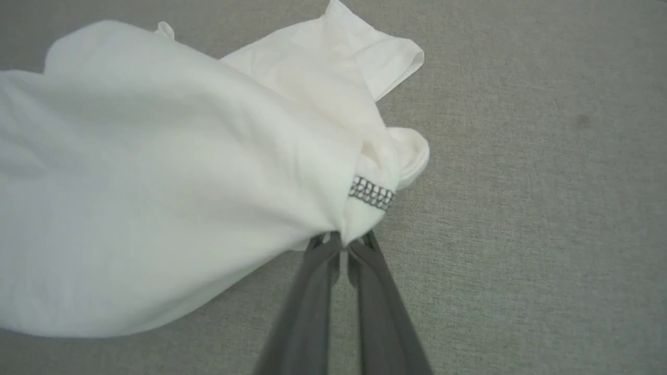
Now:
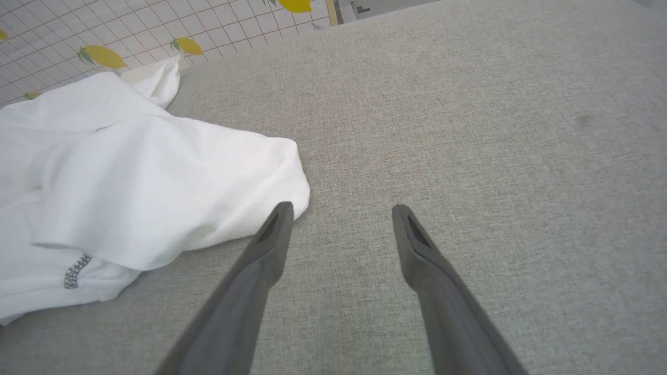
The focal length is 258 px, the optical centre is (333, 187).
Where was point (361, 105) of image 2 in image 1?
[477, 82]
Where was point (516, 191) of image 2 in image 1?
[606, 214]
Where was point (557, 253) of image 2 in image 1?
[623, 278]
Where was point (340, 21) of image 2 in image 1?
out of view
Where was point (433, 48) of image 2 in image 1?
[560, 42]
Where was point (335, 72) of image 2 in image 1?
[454, 34]
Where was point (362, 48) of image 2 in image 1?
[486, 15]
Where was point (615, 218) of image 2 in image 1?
out of view
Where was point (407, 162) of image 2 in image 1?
[515, 156]
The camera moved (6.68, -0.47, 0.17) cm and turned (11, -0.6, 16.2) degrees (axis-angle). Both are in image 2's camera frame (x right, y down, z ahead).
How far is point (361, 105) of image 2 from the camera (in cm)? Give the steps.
Same point in image 1: (477, 82)
Lens distortion: small
Corrected for the turn = (477, 82) rotated by (-11, 0.6, -16.2) degrees = (444, 102)
Shift in x = 444 - 361 = 83 px
Pixels from centre = 444 - 333 = 111 px
Depth = (focal length * move right - pixels from centre * move ahead) / shift = (258 * 6.68 - 111 * 0.17) / 83 = (1723.44 - 18.87) / 83 = 1704.57 / 83 = 20.5 cm
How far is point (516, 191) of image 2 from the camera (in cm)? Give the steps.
Same point in image 1: (606, 214)
Lens distortion: too large to triangulate
Depth ≈ 14.8 cm
